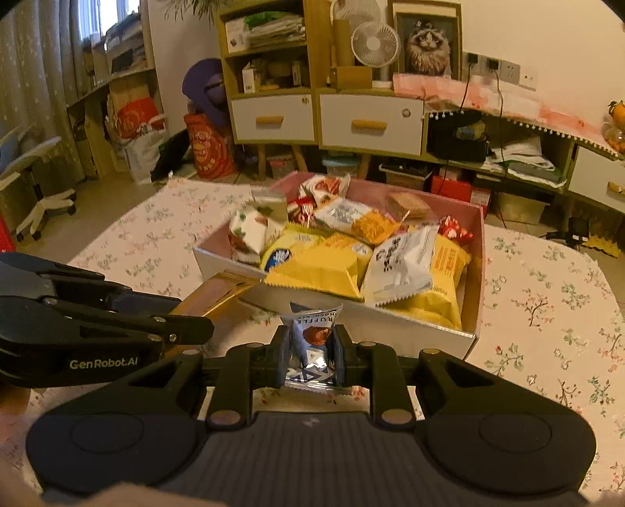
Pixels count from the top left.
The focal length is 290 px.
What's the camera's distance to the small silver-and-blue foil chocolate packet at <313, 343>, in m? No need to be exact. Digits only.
0.13
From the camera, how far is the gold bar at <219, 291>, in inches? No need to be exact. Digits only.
8
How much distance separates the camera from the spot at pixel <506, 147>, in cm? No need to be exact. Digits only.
76
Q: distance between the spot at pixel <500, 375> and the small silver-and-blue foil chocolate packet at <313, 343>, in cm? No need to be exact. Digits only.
16
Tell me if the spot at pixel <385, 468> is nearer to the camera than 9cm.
yes
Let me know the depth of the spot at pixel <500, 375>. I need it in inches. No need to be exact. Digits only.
7
